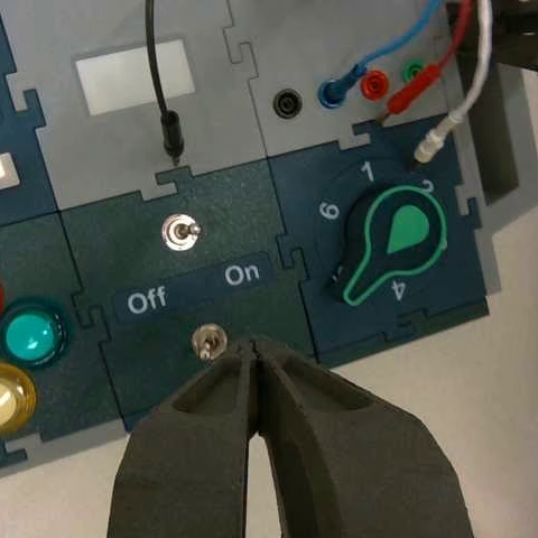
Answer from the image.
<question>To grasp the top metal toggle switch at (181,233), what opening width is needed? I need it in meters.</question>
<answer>It measures about 0.018 meters.</answer>
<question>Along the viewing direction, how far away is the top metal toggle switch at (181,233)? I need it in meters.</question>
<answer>That's 0.228 meters.</answer>
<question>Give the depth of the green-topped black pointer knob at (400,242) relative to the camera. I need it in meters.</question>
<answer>It's roughly 0.226 meters from the lens.</answer>
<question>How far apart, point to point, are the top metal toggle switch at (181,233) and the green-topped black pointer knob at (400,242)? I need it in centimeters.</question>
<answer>My estimate is 10.3 centimeters.</answer>
